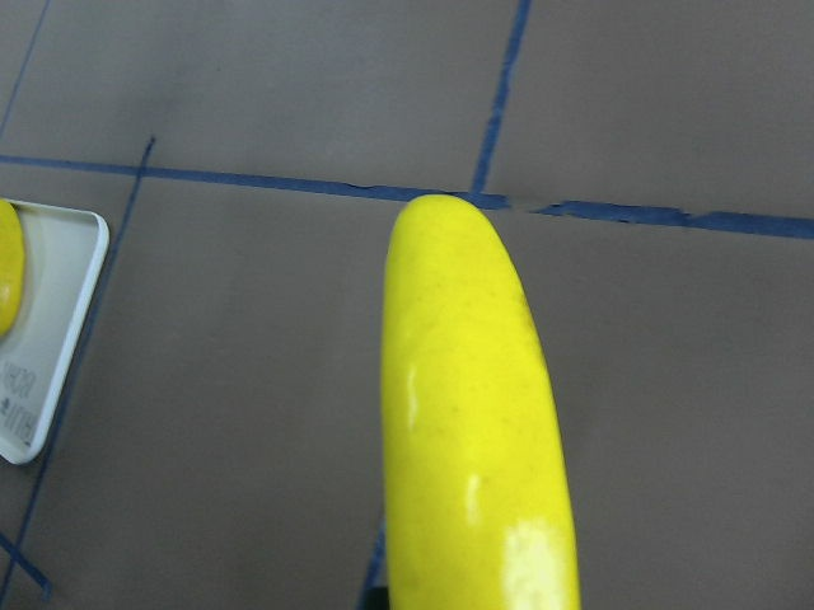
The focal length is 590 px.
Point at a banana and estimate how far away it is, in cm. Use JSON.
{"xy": [481, 539], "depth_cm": 10.5}
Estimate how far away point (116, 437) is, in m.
0.53
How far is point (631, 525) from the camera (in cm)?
29.1
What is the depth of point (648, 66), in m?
0.34
